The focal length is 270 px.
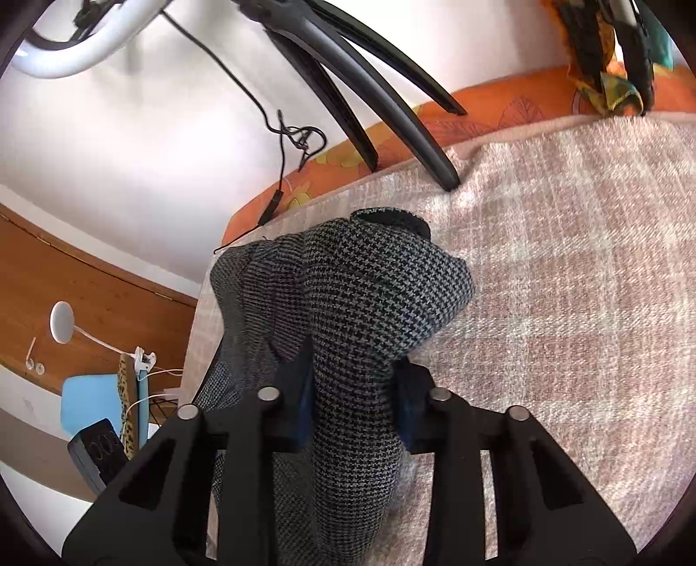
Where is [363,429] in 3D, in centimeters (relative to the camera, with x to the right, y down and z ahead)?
(0.6, 5.9, 9.1)

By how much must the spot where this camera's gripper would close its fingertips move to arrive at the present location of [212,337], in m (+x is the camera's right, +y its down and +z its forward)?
(-0.201, 0.055, 0.223)

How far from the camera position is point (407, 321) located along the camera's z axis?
3.96 inches

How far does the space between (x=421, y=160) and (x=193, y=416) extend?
174mm

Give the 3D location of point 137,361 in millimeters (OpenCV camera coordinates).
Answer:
(-639, 261, 592)

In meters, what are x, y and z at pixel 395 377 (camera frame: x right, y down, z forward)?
(0.017, 0.038, 0.095)

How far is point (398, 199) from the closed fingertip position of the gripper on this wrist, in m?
0.114

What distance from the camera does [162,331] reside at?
1183mm

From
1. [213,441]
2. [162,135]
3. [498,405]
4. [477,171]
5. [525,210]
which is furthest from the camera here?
[162,135]

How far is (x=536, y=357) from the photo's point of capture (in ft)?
0.311

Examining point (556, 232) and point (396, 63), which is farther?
point (396, 63)

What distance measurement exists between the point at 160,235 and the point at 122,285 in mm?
683

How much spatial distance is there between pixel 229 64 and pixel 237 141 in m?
0.130

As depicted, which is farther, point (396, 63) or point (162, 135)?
point (162, 135)

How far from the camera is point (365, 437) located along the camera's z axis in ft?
0.297

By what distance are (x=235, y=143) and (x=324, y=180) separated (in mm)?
159

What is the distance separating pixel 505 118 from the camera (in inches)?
5.84

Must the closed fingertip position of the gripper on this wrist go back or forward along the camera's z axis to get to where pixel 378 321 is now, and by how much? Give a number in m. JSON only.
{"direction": "back", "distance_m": 0.031}

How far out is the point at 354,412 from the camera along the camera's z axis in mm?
93

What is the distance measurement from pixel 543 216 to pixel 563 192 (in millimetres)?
20

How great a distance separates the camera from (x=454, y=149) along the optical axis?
6.52 inches

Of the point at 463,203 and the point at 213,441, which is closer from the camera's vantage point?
the point at 213,441

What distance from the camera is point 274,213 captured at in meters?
0.338

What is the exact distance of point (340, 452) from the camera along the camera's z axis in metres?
0.089

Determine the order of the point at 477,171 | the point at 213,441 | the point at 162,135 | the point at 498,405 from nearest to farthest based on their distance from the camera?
1. the point at 213,441
2. the point at 498,405
3. the point at 477,171
4. the point at 162,135

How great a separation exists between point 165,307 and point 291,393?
1582mm

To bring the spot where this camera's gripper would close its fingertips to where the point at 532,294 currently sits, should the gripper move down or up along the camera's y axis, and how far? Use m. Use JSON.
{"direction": "up", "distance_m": 0.027}
